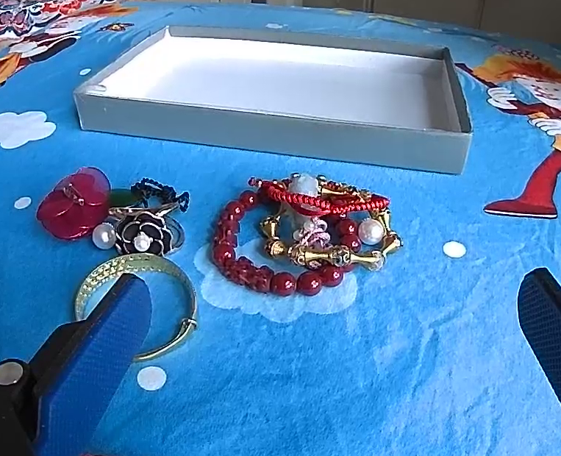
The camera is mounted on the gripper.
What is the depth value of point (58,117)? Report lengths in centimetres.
35.9 cm
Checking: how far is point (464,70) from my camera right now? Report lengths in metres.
0.434 m
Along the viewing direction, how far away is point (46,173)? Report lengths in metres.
0.296 m
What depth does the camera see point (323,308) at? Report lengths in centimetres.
21.4 cm
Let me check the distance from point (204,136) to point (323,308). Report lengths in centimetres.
16.2 cm
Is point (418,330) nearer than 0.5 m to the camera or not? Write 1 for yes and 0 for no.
1
